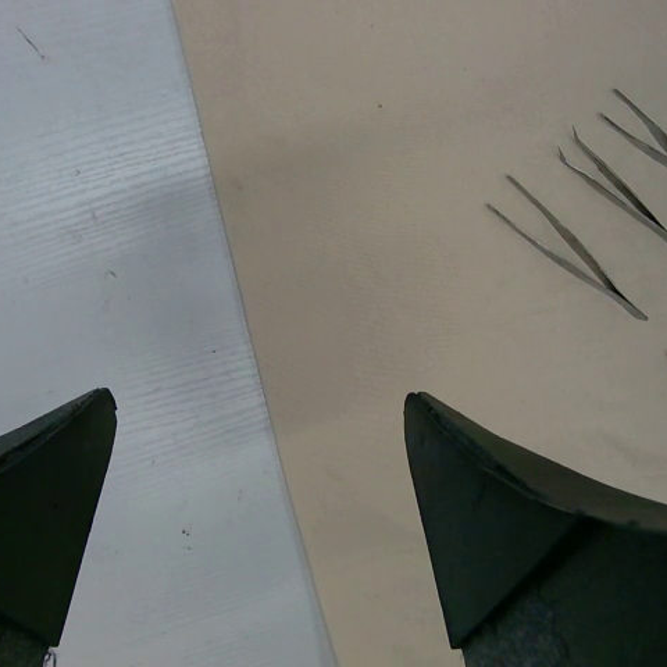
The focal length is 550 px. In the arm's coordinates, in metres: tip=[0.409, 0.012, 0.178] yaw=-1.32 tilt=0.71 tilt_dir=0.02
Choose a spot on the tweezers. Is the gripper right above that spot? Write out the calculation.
Tweezers: at (605, 285)
Going straight down, the gripper lands at: (219, 313)
Gap right in the picture ≈ 0.245 m
Gap up in the picture ≈ 0.013 m
Picture right, in the arm's axes = (cos(yaw), sin(yaw)) = (cos(-1.32), sin(-1.32)) = (0.248, -0.969)
Picture up, in the arm's axes = (-sin(yaw), cos(yaw)) = (0.969, 0.248)
Move = gap right * picture right + gap up * picture up = 0.245 * (0.248, -0.969) + 0.013 * (0.969, 0.248) = (0.073, -0.234) m
New position = tip + move = (0.409, 0.012) + (0.073, -0.234) = (0.482, -0.222) m
Distance to move = sqrt(0.073^2 + (-0.234)^2) = 0.245 m
Lined up (within 0.02 m)? 0.245 >= 0.02, so no
